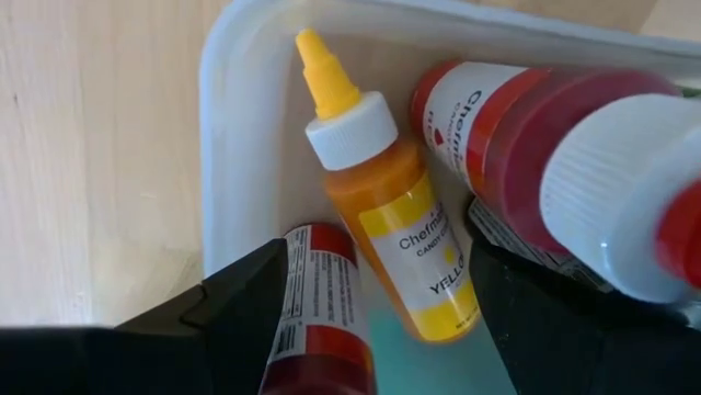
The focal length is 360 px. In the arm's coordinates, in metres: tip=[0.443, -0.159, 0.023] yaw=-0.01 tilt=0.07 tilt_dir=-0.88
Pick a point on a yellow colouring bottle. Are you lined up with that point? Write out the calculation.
Yellow colouring bottle: pixel (400, 224)
Where the gripper would land: (383, 255)
Gap right in the image: about 0.004 m
Gap up in the image: about 0.011 m
Image right, in the arm's axes = (cos(yaw), sin(yaw)) = (cos(-0.01), sin(-0.01)) = (1.000, -0.010)
Image up, in the arm's axes = (-sin(yaw), cos(yaw)) = (0.010, 1.000)
Move = gap right * image right + gap up * image up = 0.004 * (1.000, -0.010) + 0.011 * (0.010, 1.000) = (0.004, 0.011) m
Target = tip + move = (0.443, -0.159) + (0.004, 0.011) = (0.447, -0.148) m
Length of the move = sqrt(0.004^2 + 0.011^2) = 0.012 m
Lined up (within 0.02 m)? 0.012 < 0.02, so yes
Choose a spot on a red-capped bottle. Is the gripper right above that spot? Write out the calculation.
Red-capped bottle: pixel (318, 296)
Where the gripper would land: (383, 255)
Gap right in the image: about -0.020 m
Gap up in the image: about -0.010 m
Image right, in the arm's axes = (cos(yaw), sin(yaw)) = (cos(-0.01), sin(-0.01)) = (1.000, -0.010)
Image up, in the arm's axes = (-sin(yaw), cos(yaw)) = (0.010, 1.000)
Move = gap right * image right + gap up * image up = -0.020 * (1.000, -0.010) + (-0.010) * (0.010, 1.000) = (-0.020, -0.010) m
Target = tip + move = (0.443, -0.159) + (-0.020, -0.010) = (0.423, -0.169) m
Length of the move = sqrt((-0.020)^2 + (-0.010)^2) = 0.022 m
Lined up (within 0.02 m)? 0.022 >= 0.02, so no
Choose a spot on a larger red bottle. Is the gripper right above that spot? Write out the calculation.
Larger red bottle: pixel (526, 110)
Where the gripper would land: (383, 255)
Gap right in the image: about 0.022 m
Gap up in the image: about 0.048 m
Image right, in the arm's axes = (cos(yaw), sin(yaw)) = (cos(-0.01), sin(-0.01)) = (1.000, -0.010)
Image up, in the arm's axes = (-sin(yaw), cos(yaw)) = (0.010, 1.000)
Move = gap right * image right + gap up * image up = 0.022 * (1.000, -0.010) + 0.048 * (0.010, 1.000) = (0.022, 0.048) m
Target = tip + move = (0.443, -0.159) + (0.022, 0.048) = (0.465, -0.111) m
Length of the move = sqrt(0.022^2 + 0.048^2) = 0.053 m
Lined up (within 0.02 m)? 0.053 >= 0.02, so no
